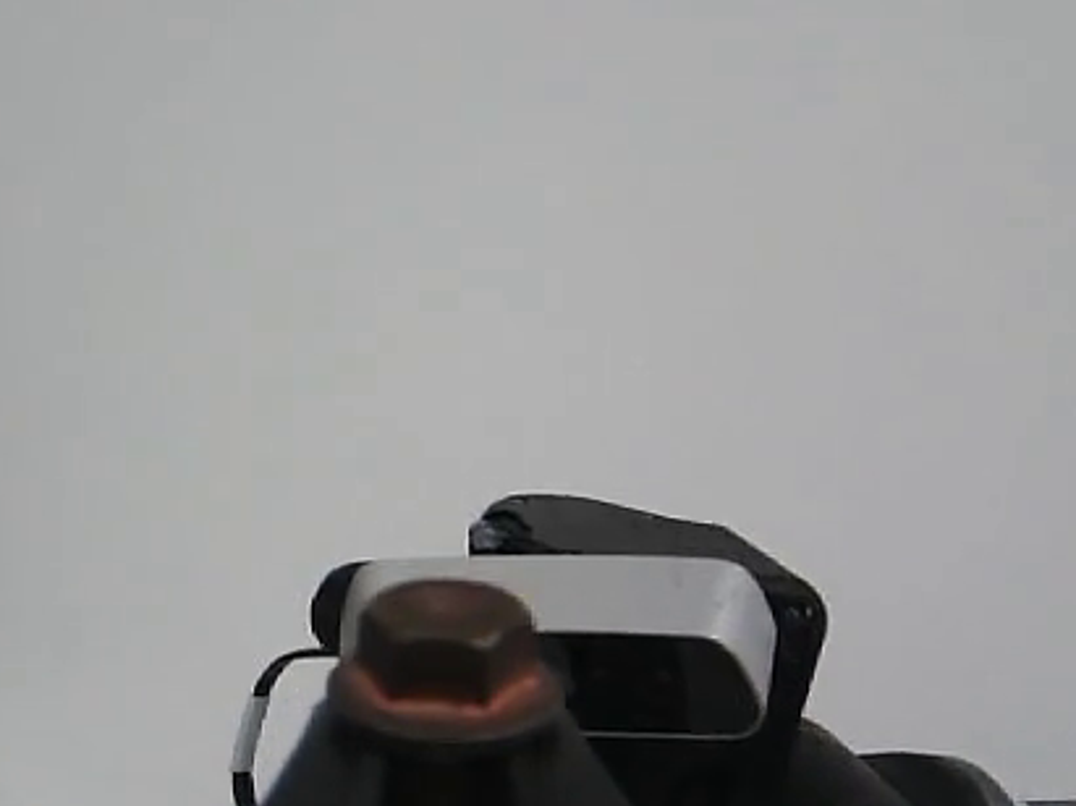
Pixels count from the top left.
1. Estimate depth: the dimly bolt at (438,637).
4.0 inches.
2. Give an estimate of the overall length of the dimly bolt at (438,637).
0.6 inches.
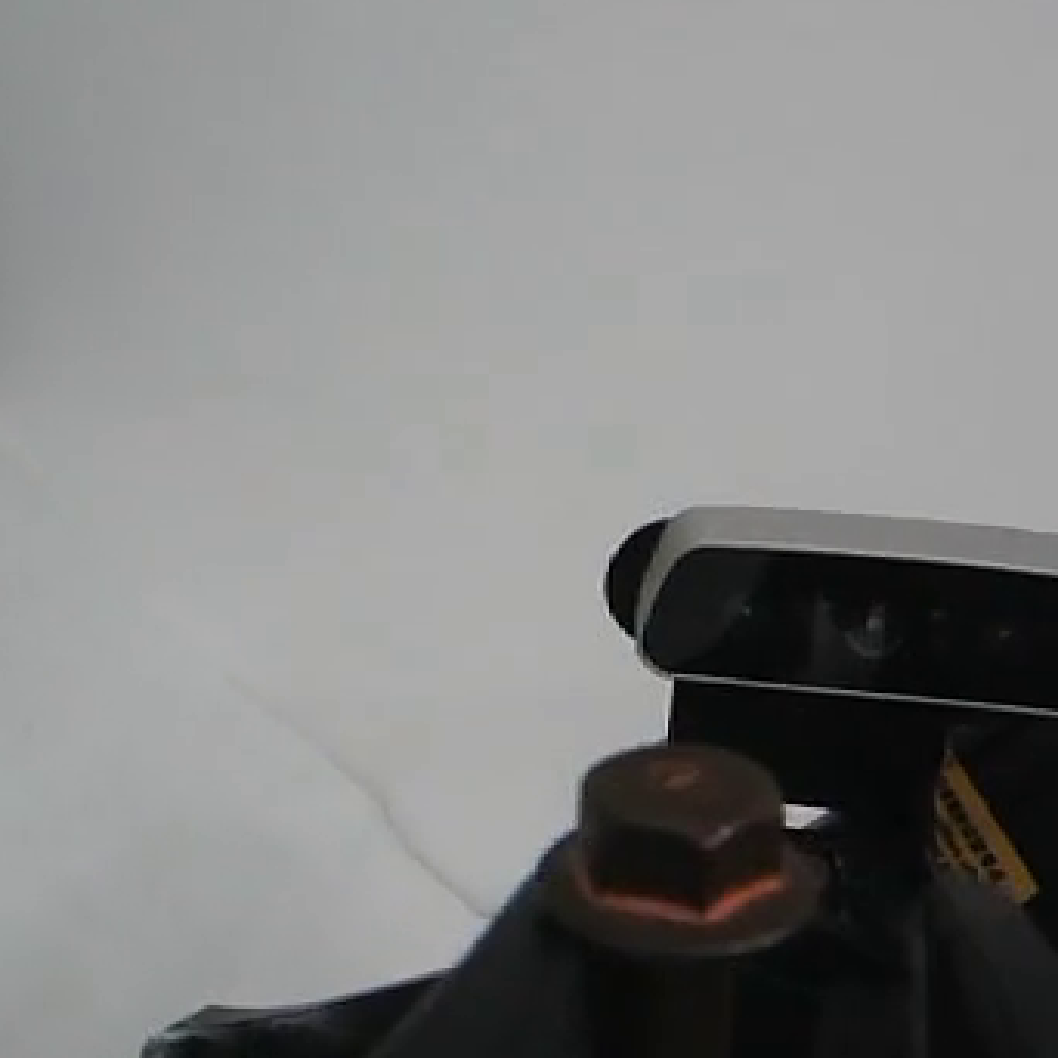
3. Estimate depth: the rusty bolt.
3.8 inches.
